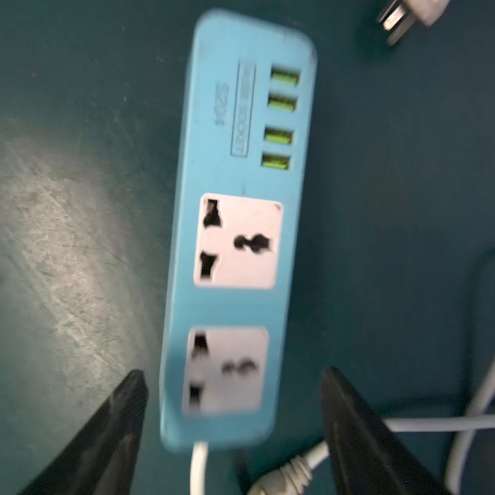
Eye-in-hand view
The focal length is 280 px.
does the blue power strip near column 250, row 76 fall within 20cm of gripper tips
yes
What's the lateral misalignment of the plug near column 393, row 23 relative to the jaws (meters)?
0.108m to the right, approximately.
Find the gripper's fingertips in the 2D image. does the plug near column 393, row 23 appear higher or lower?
The plug near column 393, row 23 is higher in the 2D image.
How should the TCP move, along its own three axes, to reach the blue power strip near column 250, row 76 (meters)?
You'd move 0.008m to the right, 0.090m up and 0.057m forward.
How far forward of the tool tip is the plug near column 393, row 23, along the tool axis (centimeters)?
Around 15.9cm to go.
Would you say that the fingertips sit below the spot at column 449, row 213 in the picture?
Yes.
